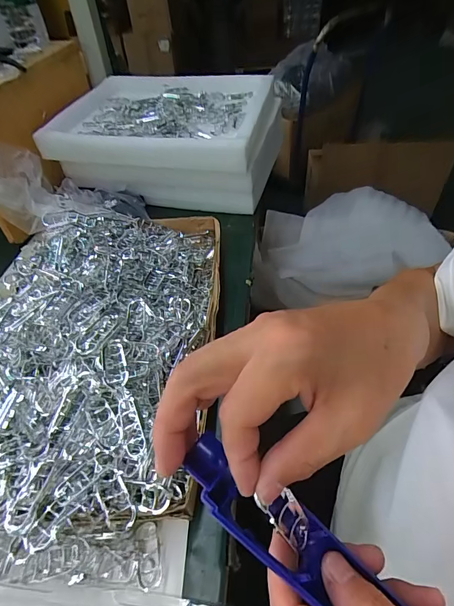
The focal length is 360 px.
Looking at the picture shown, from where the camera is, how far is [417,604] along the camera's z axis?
0.197m

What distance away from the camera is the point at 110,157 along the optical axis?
59.1cm

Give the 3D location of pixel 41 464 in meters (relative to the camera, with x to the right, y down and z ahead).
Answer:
(-0.155, 0.135, 0.303)

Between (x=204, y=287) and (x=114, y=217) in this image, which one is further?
(x=114, y=217)

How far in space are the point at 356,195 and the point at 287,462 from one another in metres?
1.182

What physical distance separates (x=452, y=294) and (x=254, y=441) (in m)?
0.257

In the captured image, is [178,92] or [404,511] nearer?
[404,511]

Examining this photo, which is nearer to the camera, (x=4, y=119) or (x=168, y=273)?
(x=168, y=273)

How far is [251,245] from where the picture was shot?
57.5 centimetres

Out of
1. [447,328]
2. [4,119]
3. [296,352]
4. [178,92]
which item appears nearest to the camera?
[296,352]

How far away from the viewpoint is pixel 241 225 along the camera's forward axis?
62.7 centimetres

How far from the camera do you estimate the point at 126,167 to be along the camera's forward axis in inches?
23.76

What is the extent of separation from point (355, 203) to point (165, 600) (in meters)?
1.127

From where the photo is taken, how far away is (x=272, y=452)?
0.187 m

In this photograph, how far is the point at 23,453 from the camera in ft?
1.013

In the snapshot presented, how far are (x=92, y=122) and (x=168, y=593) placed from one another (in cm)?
70.6

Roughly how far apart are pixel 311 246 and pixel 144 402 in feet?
2.465

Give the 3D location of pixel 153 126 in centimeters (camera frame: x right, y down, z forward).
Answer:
(-12.3, -29.8, 61.7)

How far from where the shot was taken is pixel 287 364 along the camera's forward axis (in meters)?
0.168

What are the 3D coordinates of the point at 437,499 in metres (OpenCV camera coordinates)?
(0.159, 0.148, 0.267)

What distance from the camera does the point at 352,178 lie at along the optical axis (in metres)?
1.475

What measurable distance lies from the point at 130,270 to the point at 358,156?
1.244 metres

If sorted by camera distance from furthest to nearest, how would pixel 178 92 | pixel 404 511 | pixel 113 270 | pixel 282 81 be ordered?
1. pixel 282 81
2. pixel 178 92
3. pixel 113 270
4. pixel 404 511
